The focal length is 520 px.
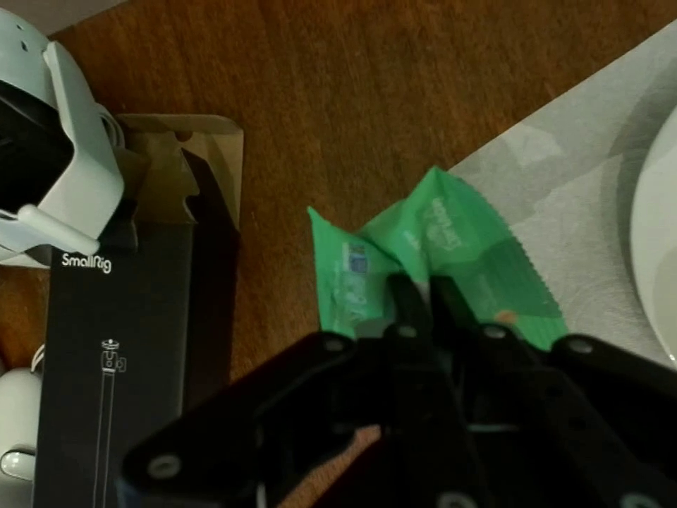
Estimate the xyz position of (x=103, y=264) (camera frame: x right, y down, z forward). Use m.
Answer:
(-0.125, 0.005, 0.272)

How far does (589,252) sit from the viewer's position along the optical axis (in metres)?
0.29

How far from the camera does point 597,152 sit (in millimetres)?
292

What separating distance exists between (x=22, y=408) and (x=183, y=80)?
23.5 cm

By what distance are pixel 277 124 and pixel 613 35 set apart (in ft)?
0.65

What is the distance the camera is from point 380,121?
31.7cm

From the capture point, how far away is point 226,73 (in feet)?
1.10

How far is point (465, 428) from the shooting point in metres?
0.09

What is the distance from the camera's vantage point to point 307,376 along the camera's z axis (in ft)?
0.35

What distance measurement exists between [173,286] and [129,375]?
0.05 meters

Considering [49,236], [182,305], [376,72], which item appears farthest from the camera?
[376,72]

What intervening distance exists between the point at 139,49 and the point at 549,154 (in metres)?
0.27

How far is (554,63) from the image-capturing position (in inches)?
11.77

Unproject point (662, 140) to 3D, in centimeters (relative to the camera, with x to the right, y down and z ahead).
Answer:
(16.3, -5.7, 26.6)

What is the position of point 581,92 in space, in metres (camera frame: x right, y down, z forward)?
(0.136, -0.090, 0.295)

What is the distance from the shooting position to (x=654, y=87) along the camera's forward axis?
0.29 metres

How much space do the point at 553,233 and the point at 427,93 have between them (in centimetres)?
11.0

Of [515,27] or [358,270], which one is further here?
[515,27]

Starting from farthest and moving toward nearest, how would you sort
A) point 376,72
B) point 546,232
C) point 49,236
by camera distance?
point 376,72 → point 546,232 → point 49,236

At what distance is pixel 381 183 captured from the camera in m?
0.32

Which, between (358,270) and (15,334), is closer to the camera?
(358,270)

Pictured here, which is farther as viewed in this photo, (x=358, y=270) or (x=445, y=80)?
(x=445, y=80)
